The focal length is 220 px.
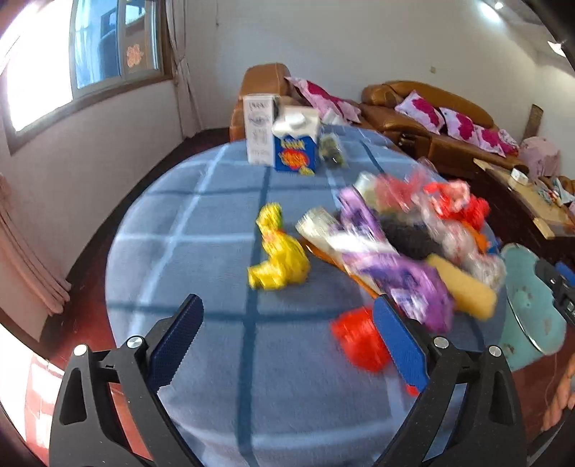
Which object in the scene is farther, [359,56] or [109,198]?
[359,56]

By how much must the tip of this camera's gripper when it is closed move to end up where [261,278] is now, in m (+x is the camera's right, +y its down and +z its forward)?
(-0.023, 0.003, 0.064)

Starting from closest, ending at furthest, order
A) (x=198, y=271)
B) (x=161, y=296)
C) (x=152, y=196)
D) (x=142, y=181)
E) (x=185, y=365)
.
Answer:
(x=185, y=365) → (x=161, y=296) → (x=198, y=271) → (x=152, y=196) → (x=142, y=181)

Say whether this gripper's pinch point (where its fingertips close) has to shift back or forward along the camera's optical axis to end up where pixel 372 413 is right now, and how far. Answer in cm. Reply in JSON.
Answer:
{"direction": "back", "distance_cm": 2.3}

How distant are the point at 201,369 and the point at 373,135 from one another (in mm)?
1275

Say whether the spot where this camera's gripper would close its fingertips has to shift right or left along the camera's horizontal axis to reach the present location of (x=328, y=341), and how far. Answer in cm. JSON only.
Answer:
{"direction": "right", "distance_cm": 3.2}

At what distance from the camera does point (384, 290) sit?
0.488ft

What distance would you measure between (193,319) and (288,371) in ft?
0.275

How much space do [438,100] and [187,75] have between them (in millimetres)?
2767

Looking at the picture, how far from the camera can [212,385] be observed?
0.126 metres

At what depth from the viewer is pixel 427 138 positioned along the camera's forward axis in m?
1.489

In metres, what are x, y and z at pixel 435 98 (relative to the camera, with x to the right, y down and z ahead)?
(1.639, -1.532, 1.707)

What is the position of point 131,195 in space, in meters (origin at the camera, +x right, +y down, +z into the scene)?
(-1.218, -0.317, 1.393)

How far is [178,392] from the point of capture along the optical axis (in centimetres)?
11.8

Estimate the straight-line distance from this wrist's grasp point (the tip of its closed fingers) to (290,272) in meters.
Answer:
0.057

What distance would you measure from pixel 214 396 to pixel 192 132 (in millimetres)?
2603

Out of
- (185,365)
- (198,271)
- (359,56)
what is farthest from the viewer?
(359,56)

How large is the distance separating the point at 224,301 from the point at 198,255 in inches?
2.74

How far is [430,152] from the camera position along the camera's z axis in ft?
5.093

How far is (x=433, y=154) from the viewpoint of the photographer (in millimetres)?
1551

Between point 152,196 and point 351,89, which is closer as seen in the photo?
point 152,196

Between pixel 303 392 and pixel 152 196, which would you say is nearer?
pixel 303 392

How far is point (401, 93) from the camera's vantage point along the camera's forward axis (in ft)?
5.754

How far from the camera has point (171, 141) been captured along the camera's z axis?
1.901 meters

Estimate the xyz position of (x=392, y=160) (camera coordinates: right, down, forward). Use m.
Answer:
(0.220, -0.158, 0.410)

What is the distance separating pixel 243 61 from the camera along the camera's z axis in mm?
1840

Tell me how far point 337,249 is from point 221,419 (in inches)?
6.46
